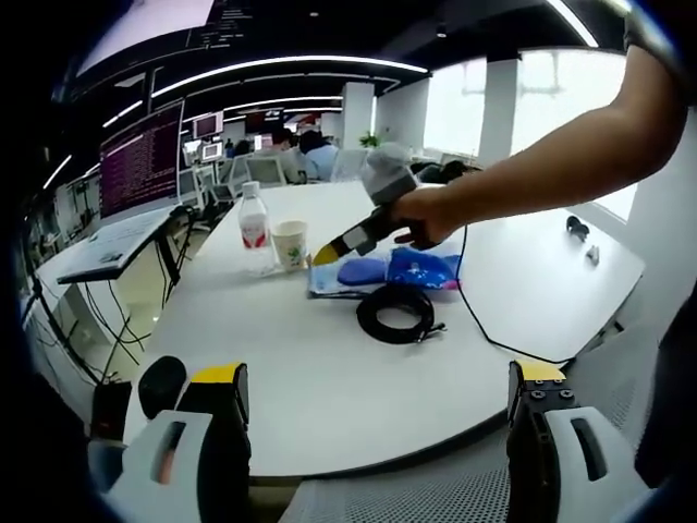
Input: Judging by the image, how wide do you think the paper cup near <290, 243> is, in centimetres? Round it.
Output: about 6cm
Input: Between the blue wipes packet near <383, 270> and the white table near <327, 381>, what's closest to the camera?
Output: the white table
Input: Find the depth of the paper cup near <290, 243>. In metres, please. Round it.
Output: about 0.40m
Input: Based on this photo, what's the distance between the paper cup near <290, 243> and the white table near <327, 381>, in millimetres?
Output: about 252mm
